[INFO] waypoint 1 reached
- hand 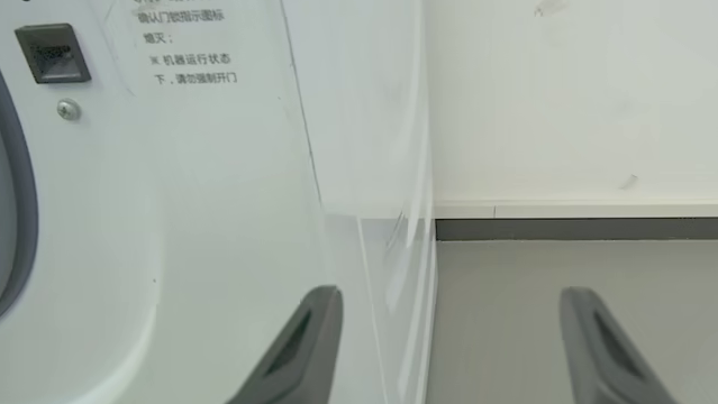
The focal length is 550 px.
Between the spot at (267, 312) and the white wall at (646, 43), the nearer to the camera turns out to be the spot at (267, 312).
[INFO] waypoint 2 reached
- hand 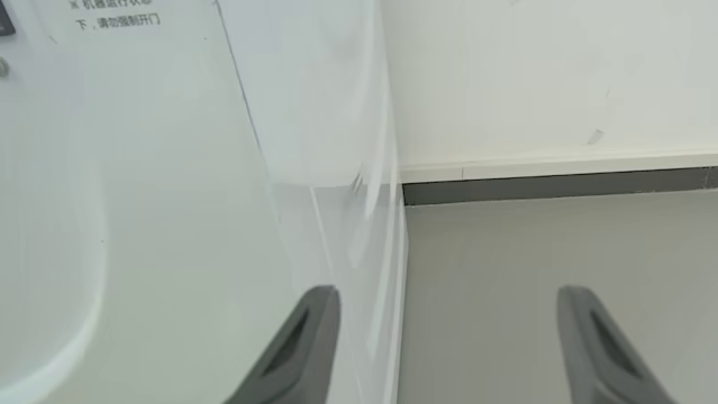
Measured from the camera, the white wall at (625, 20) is 743mm away.
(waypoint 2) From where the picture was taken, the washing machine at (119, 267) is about 275mm away.
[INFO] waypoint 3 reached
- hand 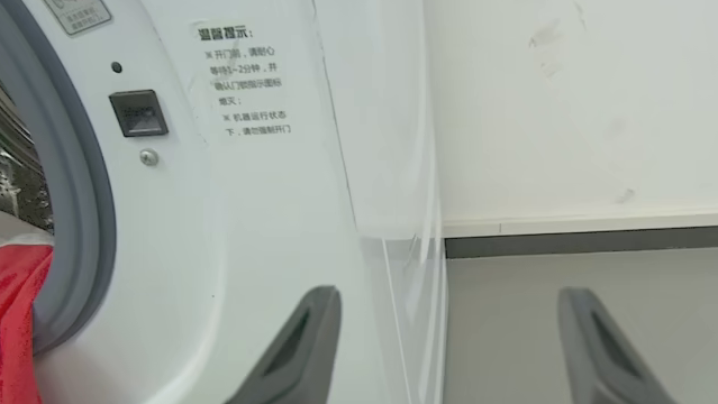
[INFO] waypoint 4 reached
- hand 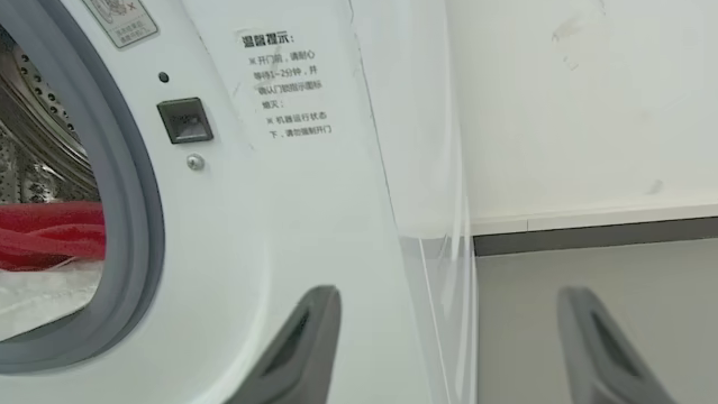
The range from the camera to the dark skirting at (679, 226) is 862mm.
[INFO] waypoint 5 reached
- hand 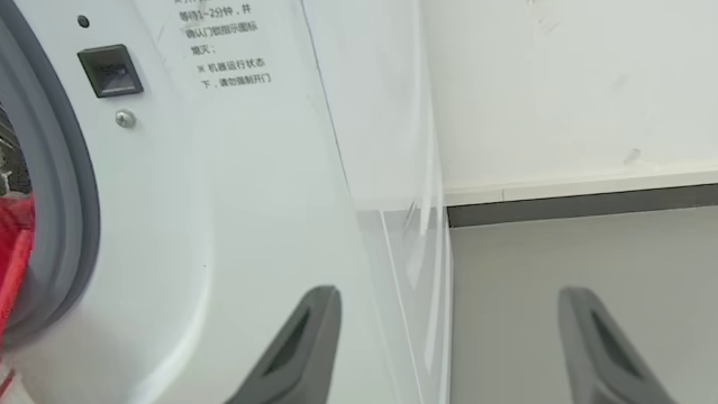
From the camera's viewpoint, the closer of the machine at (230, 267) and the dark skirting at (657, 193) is the machine.
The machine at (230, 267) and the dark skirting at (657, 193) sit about 792mm from each other.
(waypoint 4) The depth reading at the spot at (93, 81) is 302mm.
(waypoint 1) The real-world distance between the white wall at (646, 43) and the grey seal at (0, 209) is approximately 739mm.
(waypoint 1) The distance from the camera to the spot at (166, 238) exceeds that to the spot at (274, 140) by 33mm.
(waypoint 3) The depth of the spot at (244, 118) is 260mm.
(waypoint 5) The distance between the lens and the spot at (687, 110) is 793mm.
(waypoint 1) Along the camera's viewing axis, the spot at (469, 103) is 822mm out.
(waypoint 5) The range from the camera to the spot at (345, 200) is 270mm.
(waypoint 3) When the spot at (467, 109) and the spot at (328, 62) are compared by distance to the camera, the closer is the spot at (328, 62).
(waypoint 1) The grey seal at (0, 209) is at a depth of 284mm.
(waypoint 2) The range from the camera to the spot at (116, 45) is 216mm.
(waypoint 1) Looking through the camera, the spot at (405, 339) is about 462mm away.
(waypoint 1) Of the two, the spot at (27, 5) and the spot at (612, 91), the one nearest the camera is the spot at (27, 5).
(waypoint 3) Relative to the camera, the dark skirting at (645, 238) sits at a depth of 879mm.
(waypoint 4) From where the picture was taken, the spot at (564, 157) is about 867mm away.
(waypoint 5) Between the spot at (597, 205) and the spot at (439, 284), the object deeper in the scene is the spot at (597, 205).
